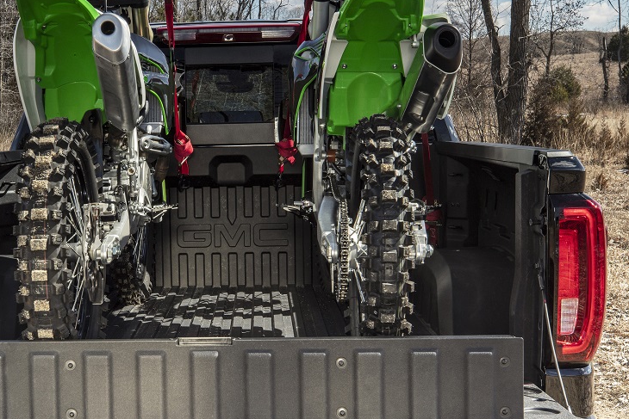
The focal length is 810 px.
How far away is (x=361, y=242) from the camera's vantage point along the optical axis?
9.40 ft

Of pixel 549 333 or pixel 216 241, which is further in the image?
pixel 216 241

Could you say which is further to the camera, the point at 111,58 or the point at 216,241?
the point at 216,241

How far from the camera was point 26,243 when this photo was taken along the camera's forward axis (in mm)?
2349

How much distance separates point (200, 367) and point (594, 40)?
277 feet

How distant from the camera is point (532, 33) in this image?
13.4 meters

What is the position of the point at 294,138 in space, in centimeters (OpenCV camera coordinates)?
(-11, -35, 398)

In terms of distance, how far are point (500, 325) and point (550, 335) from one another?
311mm

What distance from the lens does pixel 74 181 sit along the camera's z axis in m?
2.75

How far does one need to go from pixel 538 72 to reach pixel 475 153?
623 inches

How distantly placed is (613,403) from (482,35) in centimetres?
1261

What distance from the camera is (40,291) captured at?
7.62 feet

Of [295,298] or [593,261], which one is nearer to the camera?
[593,261]

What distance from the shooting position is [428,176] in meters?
3.70

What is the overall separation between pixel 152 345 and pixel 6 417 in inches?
16.1

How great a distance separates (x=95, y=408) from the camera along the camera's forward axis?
6.28 ft

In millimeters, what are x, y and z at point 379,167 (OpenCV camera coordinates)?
(212, -142, 2801)

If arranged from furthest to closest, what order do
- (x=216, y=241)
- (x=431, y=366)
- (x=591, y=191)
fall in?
1. (x=591, y=191)
2. (x=216, y=241)
3. (x=431, y=366)

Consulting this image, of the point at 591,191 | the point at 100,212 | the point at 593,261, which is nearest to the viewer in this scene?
the point at 593,261

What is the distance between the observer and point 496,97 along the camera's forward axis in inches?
518

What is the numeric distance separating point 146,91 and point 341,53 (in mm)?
848

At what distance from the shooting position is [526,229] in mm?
2506

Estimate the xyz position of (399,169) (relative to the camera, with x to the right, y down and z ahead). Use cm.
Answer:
(28, -14, 284)
